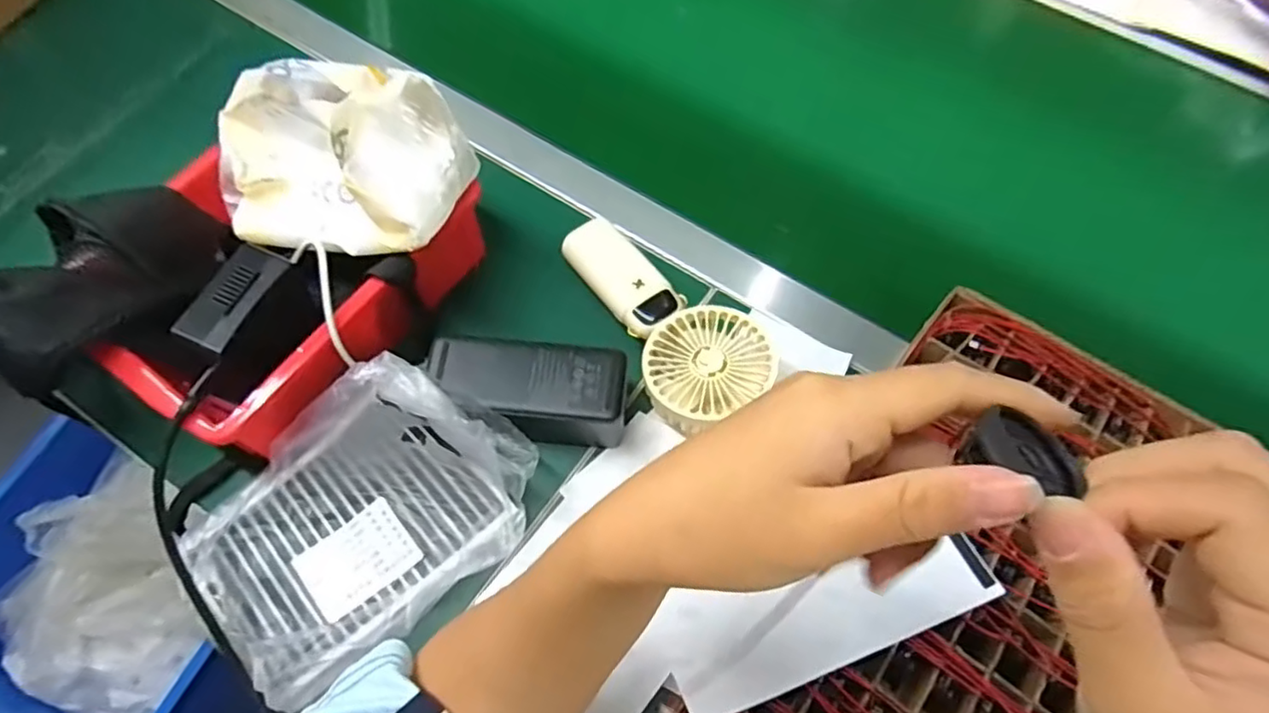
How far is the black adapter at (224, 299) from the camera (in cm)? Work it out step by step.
Edges: (270, 250), (194, 345)
True span ≈ 7.1 cm
Span in the image = √((270 - 194)² + (345 - 250)²) = 122 px
Focal length ≈ 640 px
Depth = focal length · true span / span in the image = 640 · 7.1 / 122 = 37.2 cm
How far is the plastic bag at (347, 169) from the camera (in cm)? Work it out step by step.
Edges: (218, 157), (477, 157)
True span ≈ 16.3 cm
Span in the image = 477 - 218 = 259 px
Depth = focal length · true span / span in the image = 640 · 16.3 / 259 = 40.3 cm
